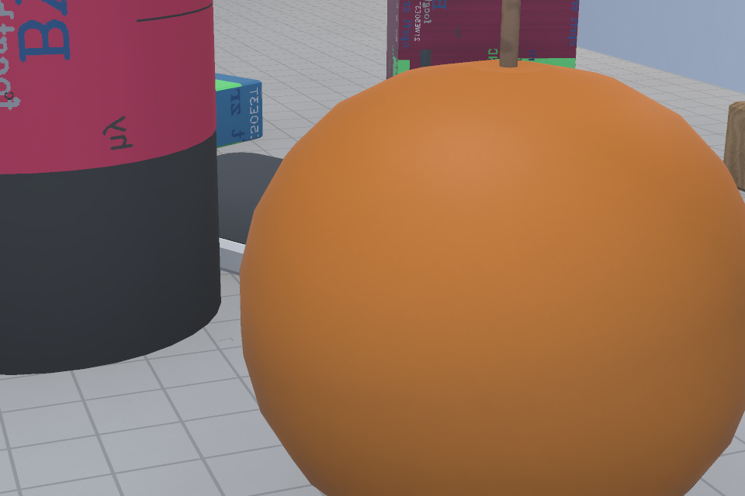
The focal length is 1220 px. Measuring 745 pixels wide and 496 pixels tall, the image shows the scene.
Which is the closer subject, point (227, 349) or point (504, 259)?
point (504, 259)

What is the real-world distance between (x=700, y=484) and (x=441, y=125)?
0.08m

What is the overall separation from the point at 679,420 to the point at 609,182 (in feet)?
0.10

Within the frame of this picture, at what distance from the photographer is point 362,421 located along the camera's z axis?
0.15 meters

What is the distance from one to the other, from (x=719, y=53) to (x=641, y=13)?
0.53 metres

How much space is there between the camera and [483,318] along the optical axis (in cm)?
14.2

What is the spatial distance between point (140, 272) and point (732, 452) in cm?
11.6

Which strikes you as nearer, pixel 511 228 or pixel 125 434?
pixel 511 228

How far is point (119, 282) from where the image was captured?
238 millimetres

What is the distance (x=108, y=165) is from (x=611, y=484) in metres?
0.12

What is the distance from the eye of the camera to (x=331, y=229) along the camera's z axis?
0.15m

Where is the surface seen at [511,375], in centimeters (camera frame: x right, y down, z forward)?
(1.6, 1.5, 14.2)

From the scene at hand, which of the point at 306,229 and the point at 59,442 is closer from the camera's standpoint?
the point at 306,229

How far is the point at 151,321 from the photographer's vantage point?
0.24 meters

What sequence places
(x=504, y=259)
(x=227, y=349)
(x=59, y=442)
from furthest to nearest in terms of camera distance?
(x=227, y=349) > (x=59, y=442) > (x=504, y=259)

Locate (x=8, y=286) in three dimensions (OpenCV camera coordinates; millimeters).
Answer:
(-68, 7, 230)

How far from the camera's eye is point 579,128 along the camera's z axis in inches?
5.95

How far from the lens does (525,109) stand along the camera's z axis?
15.3 cm

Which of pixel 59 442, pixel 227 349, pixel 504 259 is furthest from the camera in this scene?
pixel 227 349

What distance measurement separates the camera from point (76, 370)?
0.24 meters

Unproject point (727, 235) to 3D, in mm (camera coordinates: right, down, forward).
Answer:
(45, -2, 154)

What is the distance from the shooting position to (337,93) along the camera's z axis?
513 mm

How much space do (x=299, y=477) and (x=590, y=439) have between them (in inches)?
2.65
